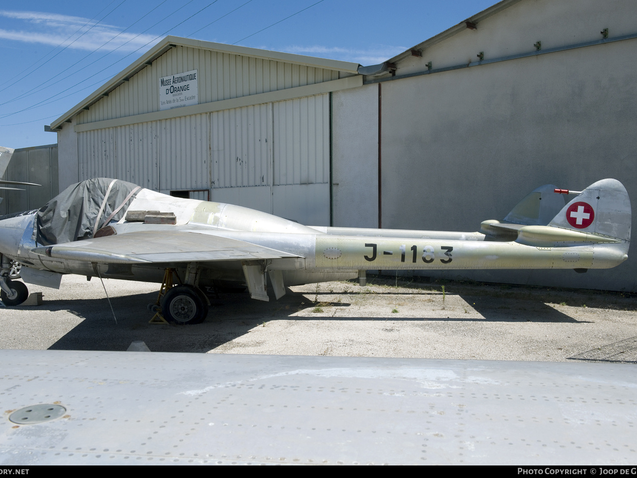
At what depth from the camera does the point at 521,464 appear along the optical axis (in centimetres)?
169

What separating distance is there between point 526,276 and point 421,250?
4.56 metres

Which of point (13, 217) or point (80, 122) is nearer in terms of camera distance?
point (13, 217)

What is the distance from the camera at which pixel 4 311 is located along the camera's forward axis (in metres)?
8.61

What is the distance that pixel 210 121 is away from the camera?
15.8 metres

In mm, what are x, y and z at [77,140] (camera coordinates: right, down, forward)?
(-10499, -4278, 19925)

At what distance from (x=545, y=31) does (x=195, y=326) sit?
9.80m

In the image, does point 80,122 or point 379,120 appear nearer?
point 379,120

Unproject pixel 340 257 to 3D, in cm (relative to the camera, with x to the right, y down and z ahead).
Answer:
(39, 33, 803)

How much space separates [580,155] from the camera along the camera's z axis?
1020 centimetres

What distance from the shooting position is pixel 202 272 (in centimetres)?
848

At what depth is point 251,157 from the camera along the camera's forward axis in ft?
48.7

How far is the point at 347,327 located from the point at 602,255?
438 cm

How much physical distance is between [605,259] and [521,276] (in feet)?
11.5

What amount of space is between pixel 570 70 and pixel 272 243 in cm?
766

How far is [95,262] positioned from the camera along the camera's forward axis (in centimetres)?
581

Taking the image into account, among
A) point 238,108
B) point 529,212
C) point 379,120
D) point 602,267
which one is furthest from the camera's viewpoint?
point 238,108

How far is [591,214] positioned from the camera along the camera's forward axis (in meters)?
7.92

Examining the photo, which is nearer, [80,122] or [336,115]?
[336,115]

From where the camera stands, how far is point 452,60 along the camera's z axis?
38.1ft

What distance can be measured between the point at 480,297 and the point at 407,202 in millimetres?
3388

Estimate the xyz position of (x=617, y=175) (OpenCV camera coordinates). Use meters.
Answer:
(6.32, -1.33, 9.84)

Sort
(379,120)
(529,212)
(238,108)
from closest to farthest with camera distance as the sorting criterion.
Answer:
(529,212), (379,120), (238,108)
